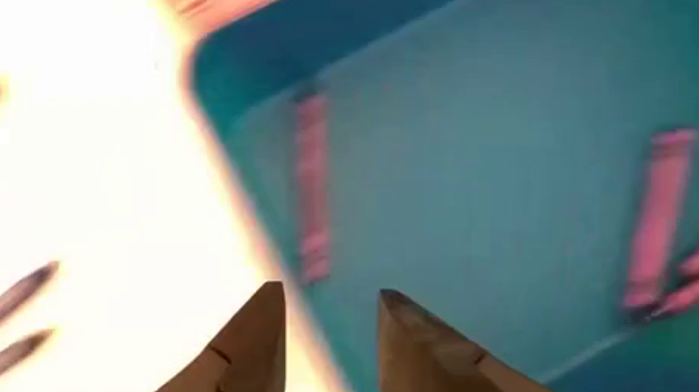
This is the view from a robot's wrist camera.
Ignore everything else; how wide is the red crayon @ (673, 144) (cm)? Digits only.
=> 1.6
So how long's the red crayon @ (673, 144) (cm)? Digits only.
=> 8.2
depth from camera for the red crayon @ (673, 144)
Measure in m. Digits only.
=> 0.223
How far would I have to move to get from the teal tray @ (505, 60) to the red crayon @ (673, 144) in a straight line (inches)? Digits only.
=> 3.3
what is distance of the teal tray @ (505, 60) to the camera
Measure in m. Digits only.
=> 0.227
